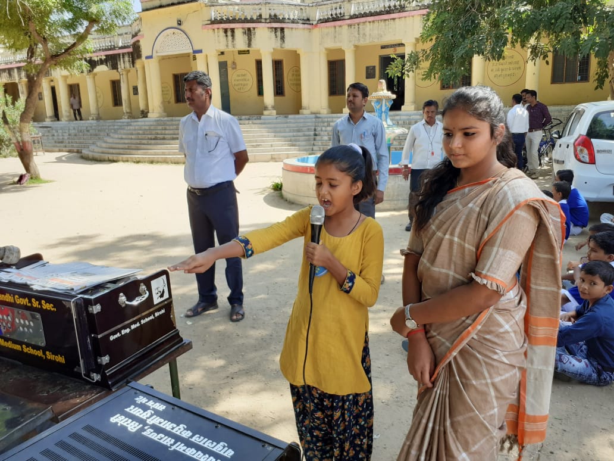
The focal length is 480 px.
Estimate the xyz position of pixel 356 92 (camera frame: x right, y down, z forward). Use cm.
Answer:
(44, -124, 434)

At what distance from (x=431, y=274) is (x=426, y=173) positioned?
15.4 inches

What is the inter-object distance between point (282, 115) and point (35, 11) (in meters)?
11.6

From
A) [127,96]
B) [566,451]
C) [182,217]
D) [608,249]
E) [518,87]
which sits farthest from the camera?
[127,96]

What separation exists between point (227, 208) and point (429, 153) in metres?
2.88

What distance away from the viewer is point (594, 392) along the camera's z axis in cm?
296

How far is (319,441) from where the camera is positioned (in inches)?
81.0

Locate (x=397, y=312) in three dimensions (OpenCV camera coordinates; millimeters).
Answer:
(327, 297, 1731)

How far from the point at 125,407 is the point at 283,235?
38.1 inches

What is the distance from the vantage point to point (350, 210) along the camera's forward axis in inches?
79.7

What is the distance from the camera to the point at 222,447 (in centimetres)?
118

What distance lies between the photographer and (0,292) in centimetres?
180

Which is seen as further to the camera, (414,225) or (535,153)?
(535,153)

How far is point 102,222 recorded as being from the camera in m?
7.75

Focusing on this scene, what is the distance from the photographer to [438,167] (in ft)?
5.72

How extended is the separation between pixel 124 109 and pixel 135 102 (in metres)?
1.03

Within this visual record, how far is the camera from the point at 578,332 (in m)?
2.90

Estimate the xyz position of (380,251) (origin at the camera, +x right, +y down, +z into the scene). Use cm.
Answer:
(30, 9, 200)

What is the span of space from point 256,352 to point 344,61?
19.1m

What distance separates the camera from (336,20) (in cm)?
1919

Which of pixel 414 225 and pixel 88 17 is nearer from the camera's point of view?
pixel 414 225

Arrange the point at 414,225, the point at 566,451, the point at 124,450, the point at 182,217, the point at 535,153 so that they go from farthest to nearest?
1. the point at 535,153
2. the point at 182,217
3. the point at 566,451
4. the point at 414,225
5. the point at 124,450

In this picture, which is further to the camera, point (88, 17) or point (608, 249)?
point (88, 17)
